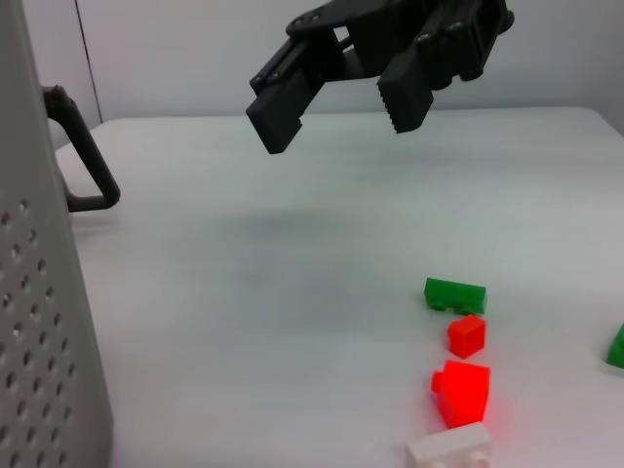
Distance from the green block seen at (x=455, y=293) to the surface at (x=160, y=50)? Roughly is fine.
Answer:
Roughly 571 millimeters.
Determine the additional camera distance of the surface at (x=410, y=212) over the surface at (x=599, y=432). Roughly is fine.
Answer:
Roughly 207 millimeters.
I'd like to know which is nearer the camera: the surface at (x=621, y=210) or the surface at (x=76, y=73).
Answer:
The surface at (x=621, y=210).
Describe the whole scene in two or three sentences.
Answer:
A black two-fingered gripper hangs over a pale surface with a few small red, green and white blocks on it. A grey object with a pattern of small dots or holes fills the left edge, with a black bar-like piece behind it. The background is a plain, light-coloured wall.
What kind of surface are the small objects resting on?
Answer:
A smooth white tabletop
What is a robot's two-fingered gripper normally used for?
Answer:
Grasping and moving objects
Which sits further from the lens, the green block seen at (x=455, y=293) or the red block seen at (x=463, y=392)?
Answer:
The green block.
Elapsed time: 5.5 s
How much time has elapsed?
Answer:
5.5 seconds
